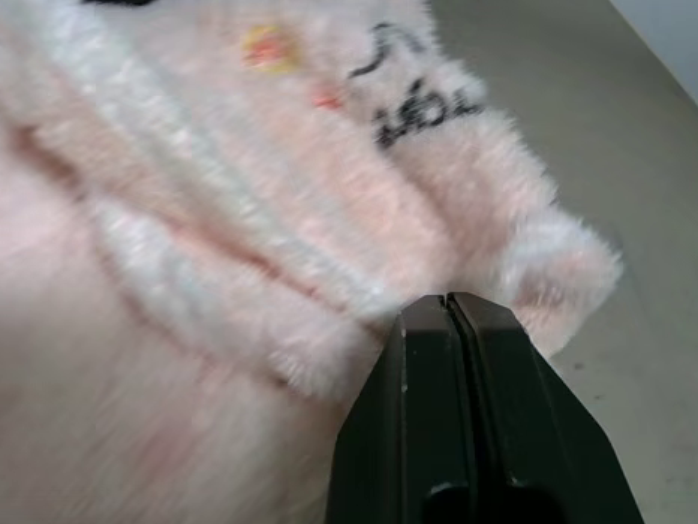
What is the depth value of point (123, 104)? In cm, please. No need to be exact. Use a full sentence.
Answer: Point (123, 104) is at a depth of 10 centimeters.
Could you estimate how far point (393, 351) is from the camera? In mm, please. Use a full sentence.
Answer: The z-distance from the camera to point (393, 351) is 77 millimeters.
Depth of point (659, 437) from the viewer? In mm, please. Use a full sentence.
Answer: From the lens, point (659, 437) is about 104 millimeters away.
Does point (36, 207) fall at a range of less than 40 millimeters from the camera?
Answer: No
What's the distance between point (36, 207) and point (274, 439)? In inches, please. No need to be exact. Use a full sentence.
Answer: Measured point to point, point (36, 207) and point (274, 439) are 2 inches apart.
